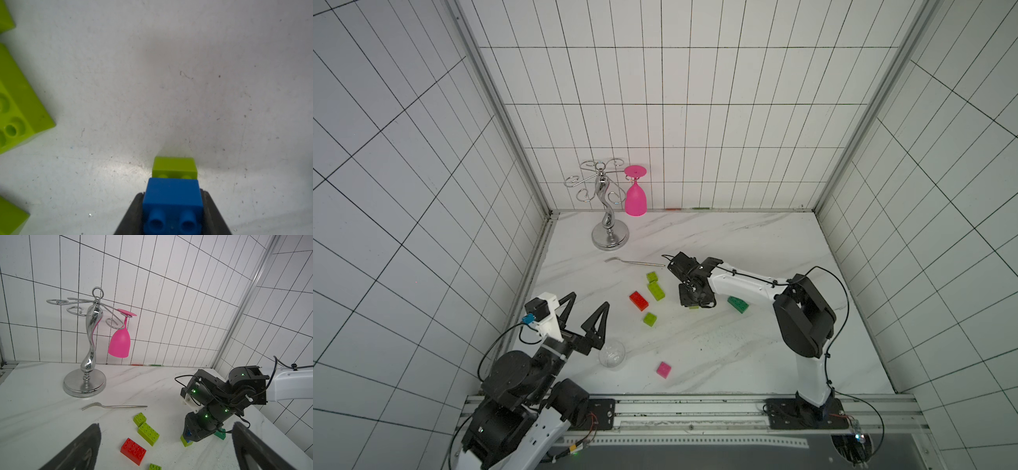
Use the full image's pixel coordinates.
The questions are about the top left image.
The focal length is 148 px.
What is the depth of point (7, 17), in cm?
9.8
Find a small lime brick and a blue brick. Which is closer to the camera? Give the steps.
Small lime brick: pixel (173, 167), depth ~ 10.4 cm
Blue brick: pixel (172, 202), depth ~ 7.8 cm
Depths: 7.8 < 10.4
Answer: blue brick
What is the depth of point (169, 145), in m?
0.117
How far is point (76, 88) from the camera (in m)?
0.109
